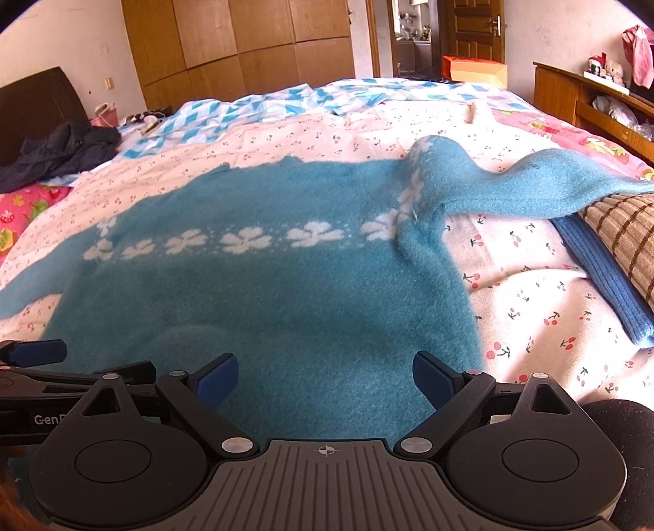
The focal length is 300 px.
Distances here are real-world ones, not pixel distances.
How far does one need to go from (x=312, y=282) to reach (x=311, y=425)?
119 millimetres

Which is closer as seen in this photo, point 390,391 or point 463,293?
point 390,391

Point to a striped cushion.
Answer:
(621, 233)

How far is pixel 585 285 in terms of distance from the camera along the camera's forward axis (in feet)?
0.68

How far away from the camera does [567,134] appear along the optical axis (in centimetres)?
45.5

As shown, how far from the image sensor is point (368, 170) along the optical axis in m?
0.37

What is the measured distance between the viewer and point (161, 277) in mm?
272

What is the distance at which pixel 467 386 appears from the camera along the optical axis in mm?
81

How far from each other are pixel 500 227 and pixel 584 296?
105 millimetres

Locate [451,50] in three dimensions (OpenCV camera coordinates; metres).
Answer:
(1.194, -2.243, 2.135)

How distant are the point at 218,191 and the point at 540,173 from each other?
383 mm

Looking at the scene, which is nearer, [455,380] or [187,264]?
[455,380]

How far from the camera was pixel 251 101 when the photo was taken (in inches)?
39.58

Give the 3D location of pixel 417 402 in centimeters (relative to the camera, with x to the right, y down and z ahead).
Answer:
(5.2, 7.0, 16.4)

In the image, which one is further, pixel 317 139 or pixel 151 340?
pixel 317 139

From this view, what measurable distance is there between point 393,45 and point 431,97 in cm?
351.0

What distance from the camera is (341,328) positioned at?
8.24 inches

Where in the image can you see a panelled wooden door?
[476,29]

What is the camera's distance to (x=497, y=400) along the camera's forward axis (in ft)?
0.25
